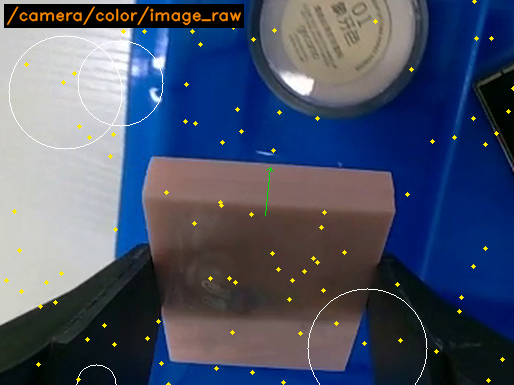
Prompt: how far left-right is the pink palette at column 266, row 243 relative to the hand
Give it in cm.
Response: For the pink palette at column 266, row 243: 0.2 cm to the right.

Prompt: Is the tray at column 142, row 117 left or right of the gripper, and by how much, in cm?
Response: I'd say 3.4 cm to the left.

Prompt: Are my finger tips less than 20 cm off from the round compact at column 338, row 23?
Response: Yep

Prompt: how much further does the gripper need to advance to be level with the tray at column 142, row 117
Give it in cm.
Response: About 3.8 cm along the axis.

